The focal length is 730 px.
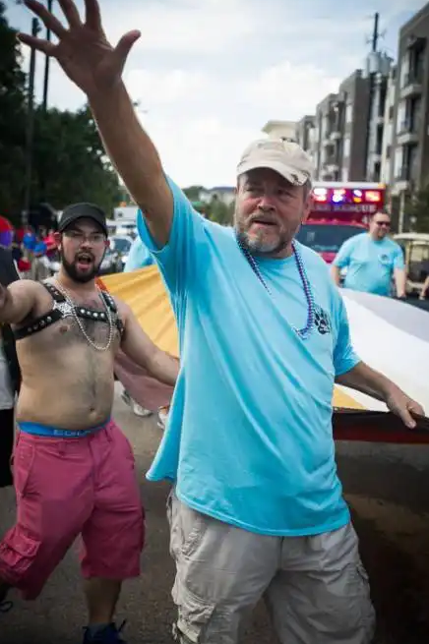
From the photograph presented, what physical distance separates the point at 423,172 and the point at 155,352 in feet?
153

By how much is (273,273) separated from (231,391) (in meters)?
0.42

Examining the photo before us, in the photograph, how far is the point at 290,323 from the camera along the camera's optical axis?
2.28 meters

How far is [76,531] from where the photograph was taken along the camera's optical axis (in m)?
3.14

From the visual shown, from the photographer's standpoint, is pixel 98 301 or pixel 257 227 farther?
pixel 98 301

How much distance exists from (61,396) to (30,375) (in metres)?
0.18

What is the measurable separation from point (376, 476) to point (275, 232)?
423 cm

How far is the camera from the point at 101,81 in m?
1.89

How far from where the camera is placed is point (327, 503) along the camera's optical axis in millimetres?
2307

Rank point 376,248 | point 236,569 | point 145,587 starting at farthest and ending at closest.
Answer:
point 376,248 → point 145,587 → point 236,569

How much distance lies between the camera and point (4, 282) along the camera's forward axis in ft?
13.3

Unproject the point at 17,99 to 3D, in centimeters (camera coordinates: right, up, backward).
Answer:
(-709, 800, -2626)

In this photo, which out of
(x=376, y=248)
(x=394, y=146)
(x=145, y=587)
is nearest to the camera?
(x=145, y=587)

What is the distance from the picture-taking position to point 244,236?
7.59 ft

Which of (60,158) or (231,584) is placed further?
(60,158)

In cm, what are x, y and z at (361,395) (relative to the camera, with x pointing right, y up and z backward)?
(77, -39, -378)

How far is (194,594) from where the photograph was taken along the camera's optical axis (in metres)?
2.24

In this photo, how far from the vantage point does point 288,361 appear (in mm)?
2244

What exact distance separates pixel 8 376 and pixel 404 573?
2543mm

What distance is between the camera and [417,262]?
64.5 ft

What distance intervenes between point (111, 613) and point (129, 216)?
4776cm

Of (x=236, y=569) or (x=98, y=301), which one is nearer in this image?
(x=236, y=569)

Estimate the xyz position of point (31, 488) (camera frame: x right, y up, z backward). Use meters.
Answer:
(-0.77, -0.70, -3.08)
